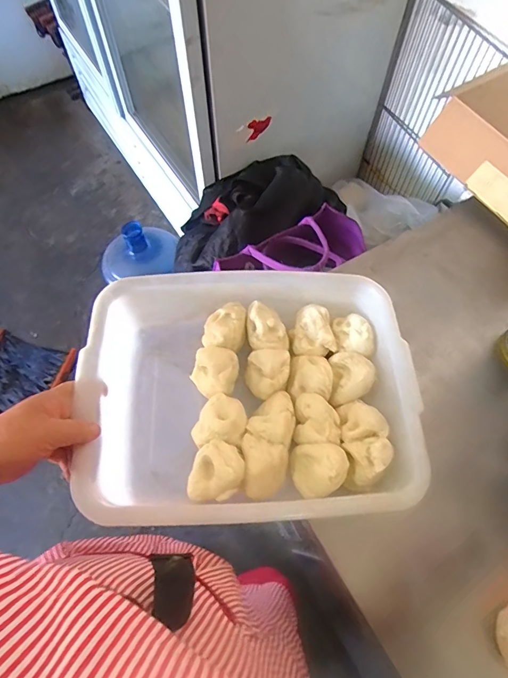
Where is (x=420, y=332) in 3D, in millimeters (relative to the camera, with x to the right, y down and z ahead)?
(237, -9, 593)

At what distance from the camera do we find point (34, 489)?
1.215m

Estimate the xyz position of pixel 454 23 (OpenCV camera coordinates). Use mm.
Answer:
(432, -678, 899)

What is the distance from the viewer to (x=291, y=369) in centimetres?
52.2

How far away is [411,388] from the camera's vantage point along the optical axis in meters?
0.443

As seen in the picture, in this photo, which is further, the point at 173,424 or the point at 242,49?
the point at 242,49

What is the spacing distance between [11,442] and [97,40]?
1410 mm

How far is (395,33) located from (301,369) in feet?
3.124

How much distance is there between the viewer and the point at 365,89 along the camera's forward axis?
1.085 m

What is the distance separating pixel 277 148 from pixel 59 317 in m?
1.029

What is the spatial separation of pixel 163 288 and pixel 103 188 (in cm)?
149.9

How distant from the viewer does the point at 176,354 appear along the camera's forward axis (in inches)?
21.67

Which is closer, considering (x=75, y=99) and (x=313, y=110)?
(x=313, y=110)

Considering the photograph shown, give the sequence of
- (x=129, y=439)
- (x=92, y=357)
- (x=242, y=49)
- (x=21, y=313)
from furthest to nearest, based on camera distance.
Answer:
1. (x=21, y=313)
2. (x=242, y=49)
3. (x=129, y=439)
4. (x=92, y=357)

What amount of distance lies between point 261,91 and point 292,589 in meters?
1.236

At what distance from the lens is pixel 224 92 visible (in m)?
0.887

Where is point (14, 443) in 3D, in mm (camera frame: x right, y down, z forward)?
(-203, 89, 354)

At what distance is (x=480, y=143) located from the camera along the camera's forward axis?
63.9 cm

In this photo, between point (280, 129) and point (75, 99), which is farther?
point (75, 99)

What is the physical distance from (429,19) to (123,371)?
1029mm

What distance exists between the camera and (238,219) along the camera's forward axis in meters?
0.932

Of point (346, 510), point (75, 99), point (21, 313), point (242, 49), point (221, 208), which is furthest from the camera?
point (75, 99)

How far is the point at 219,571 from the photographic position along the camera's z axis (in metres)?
0.396
